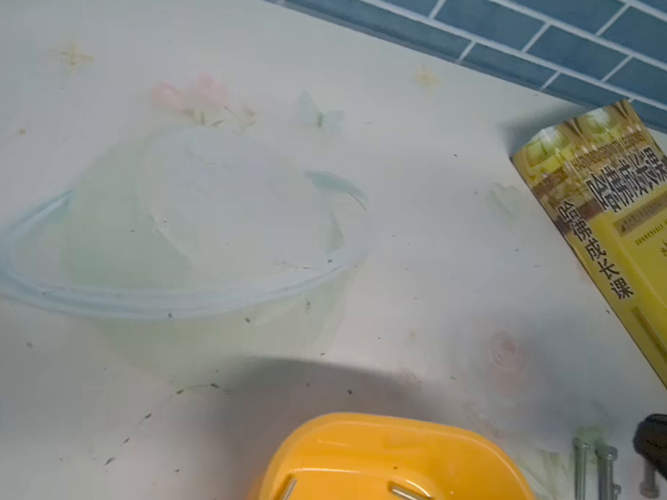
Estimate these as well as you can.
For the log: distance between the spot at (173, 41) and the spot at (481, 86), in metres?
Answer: 0.325 metres
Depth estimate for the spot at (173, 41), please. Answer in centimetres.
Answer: 39.1 centimetres
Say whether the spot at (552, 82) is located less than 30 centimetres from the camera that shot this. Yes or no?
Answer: no
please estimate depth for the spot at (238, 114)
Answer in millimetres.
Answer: 388 millimetres
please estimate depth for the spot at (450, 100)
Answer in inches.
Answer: 20.6 inches
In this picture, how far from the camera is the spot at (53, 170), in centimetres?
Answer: 29.4 centimetres
